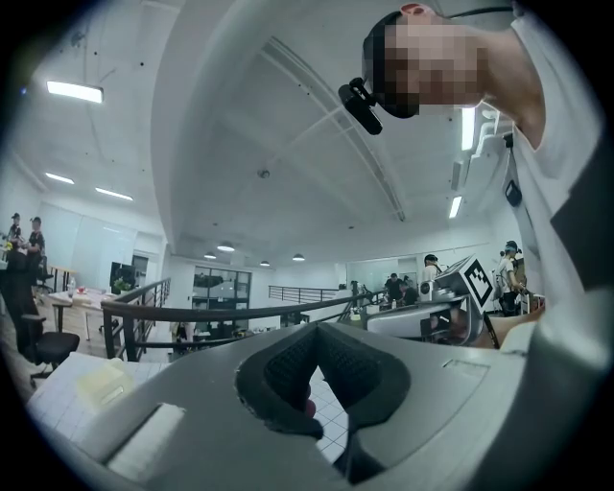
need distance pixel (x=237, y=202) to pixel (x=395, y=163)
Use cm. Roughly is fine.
around 399 centimetres
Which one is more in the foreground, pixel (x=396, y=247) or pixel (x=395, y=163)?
pixel (x=395, y=163)
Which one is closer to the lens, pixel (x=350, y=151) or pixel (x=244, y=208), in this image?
pixel (x=350, y=151)
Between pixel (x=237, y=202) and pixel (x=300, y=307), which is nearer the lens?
pixel (x=300, y=307)
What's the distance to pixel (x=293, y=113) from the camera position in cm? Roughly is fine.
around 167 centimetres
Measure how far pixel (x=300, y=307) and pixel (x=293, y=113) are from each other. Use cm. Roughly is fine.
around 262 centimetres
